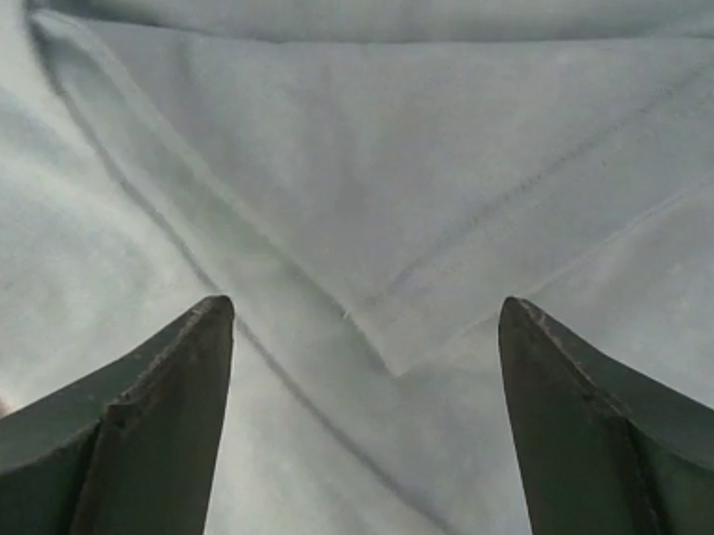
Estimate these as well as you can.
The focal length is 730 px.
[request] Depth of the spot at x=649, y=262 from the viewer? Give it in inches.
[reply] 8.3 in
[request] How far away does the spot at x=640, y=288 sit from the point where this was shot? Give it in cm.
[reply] 21.3 cm
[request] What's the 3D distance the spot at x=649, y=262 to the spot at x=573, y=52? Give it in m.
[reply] 0.066 m
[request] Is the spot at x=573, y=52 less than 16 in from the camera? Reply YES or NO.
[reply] YES
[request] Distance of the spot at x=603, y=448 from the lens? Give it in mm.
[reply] 87 mm
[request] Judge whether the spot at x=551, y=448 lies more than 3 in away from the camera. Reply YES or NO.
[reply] YES
